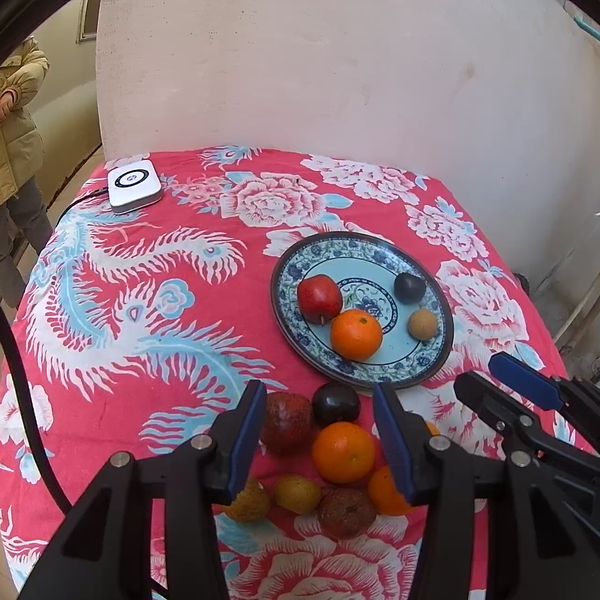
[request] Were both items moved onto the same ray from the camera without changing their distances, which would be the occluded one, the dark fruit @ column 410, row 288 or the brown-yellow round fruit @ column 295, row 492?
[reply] the dark fruit
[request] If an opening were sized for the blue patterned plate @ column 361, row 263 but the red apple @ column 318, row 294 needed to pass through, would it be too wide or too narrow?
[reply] too wide
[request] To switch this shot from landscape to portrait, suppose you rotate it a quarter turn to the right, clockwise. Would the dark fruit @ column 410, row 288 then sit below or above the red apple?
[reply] below
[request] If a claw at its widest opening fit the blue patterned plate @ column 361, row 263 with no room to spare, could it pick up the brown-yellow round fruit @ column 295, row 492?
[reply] yes
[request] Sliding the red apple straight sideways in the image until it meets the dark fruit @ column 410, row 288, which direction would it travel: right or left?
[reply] right
